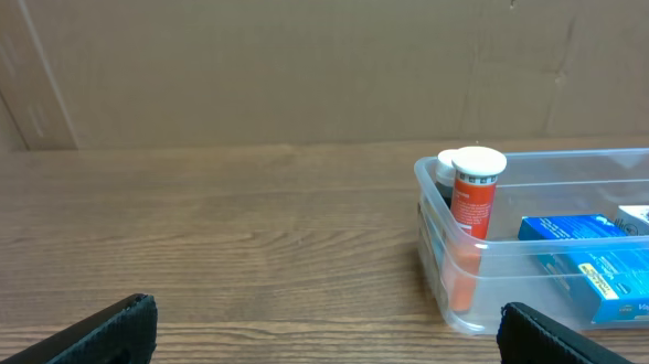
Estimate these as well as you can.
**Could you estimate how far the brown cardboard wall at (x=302, y=65) is from the camera?**
~0.567 metres.

**Farther one, the spot at (x=583, y=130) or the spot at (x=632, y=276)?**
The spot at (x=583, y=130).

**Range to the spot at (x=635, y=241)?**
~0.228 metres.

**Looking at this photo, would you say the spot at (x=497, y=21) is nearer to the camera than the spot at (x=185, y=200)? Answer yes or no.**
No.

**What's the distance to the spot at (x=491, y=147) from the camera position?**
~0.592 metres.

